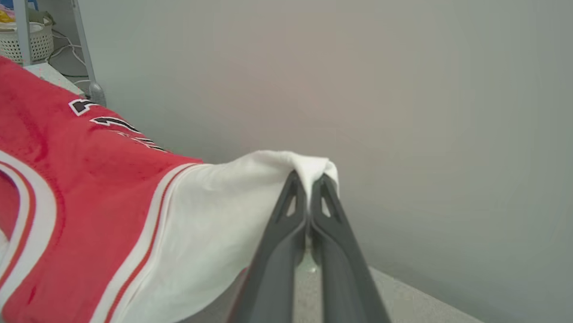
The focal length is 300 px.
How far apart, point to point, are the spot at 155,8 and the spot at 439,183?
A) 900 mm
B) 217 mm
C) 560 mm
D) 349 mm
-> C
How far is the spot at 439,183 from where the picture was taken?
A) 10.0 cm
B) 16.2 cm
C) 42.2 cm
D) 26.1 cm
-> C
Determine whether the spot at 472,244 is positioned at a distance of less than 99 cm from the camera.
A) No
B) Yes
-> B
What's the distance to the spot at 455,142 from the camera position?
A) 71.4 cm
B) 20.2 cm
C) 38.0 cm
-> C
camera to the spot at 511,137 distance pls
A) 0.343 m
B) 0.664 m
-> A
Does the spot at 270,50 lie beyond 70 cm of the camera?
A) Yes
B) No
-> B
